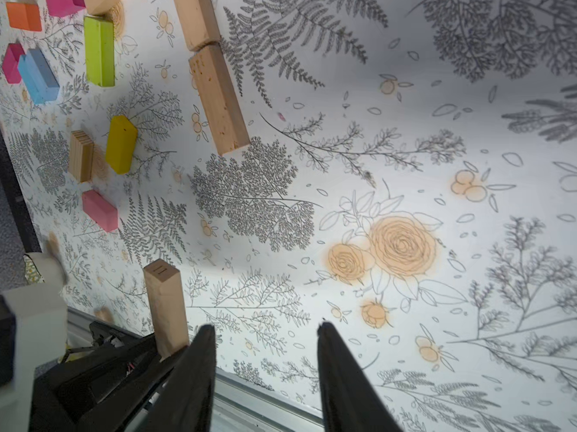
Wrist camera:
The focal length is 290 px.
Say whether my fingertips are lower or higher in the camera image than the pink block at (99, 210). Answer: lower
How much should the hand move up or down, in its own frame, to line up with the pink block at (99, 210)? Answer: down: 12.2 cm
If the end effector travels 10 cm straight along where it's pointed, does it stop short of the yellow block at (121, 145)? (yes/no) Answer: yes
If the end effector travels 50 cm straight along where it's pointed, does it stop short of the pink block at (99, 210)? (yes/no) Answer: no
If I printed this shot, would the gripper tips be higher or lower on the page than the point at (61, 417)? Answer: higher
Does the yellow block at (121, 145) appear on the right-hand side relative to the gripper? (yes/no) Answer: no
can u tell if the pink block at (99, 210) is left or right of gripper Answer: left
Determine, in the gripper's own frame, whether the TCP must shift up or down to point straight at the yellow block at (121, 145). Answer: down
